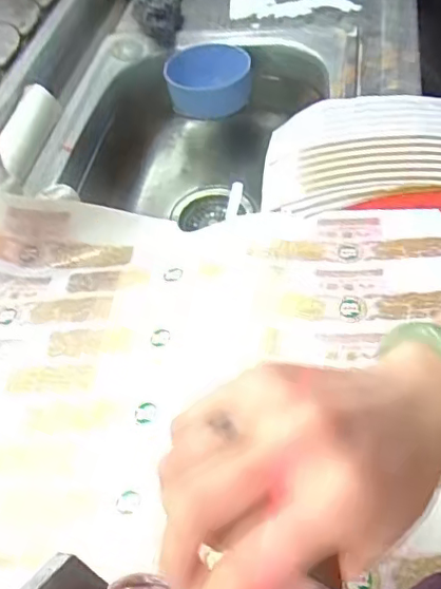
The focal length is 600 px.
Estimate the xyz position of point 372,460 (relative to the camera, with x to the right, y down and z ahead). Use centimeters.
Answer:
(5.2, 5.7, 20.1)

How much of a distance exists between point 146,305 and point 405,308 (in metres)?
0.21

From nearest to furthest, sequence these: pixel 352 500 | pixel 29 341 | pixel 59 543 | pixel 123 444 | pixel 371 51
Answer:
pixel 352 500 → pixel 59 543 → pixel 123 444 → pixel 29 341 → pixel 371 51

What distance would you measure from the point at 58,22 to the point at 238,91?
1.012 feet

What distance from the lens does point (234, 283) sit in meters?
0.50

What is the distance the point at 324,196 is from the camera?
0.57m

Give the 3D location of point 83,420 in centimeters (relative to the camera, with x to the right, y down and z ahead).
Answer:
(-10.2, 9.5, 45.5)

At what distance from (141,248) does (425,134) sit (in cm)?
31.0

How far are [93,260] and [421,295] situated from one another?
29.7 cm

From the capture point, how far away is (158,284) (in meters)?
0.53

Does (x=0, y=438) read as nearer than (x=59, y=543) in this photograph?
No

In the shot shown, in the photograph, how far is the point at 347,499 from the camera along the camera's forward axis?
190 millimetres

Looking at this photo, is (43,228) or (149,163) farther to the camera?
(149,163)

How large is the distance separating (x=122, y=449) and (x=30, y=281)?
0.654 ft

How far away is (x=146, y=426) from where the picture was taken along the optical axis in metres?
0.44

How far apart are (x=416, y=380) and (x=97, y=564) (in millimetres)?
245

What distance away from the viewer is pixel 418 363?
0.858ft

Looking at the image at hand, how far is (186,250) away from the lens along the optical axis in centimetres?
55.0

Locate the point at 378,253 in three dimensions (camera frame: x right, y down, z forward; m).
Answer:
(0.137, -0.035, 0.517)

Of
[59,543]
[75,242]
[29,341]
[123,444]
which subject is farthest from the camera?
[75,242]

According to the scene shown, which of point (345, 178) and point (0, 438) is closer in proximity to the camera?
point (0, 438)

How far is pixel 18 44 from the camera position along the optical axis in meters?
0.83

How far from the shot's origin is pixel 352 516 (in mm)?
190
